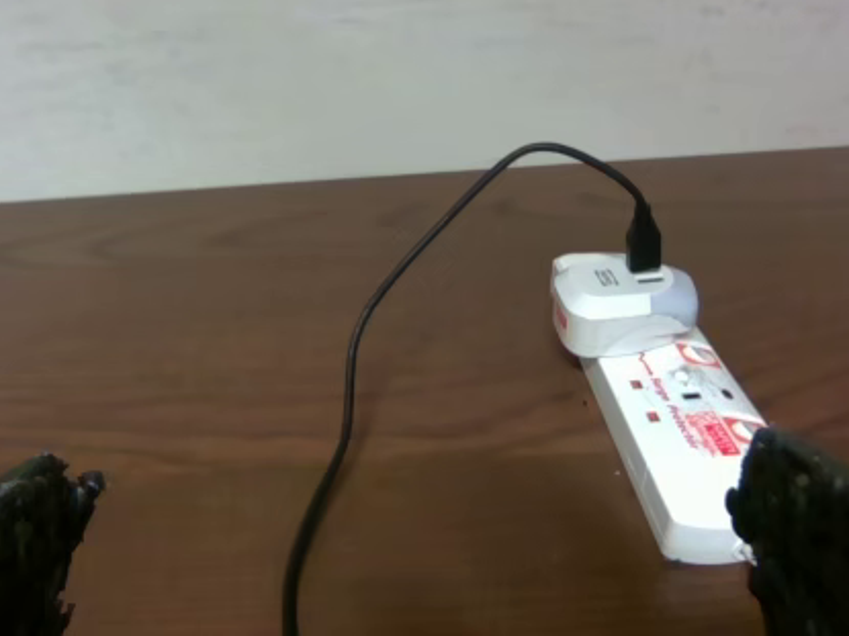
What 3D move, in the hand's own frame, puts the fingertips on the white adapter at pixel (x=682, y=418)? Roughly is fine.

right by 5 in, then down by 5 in, then forward by 7 in

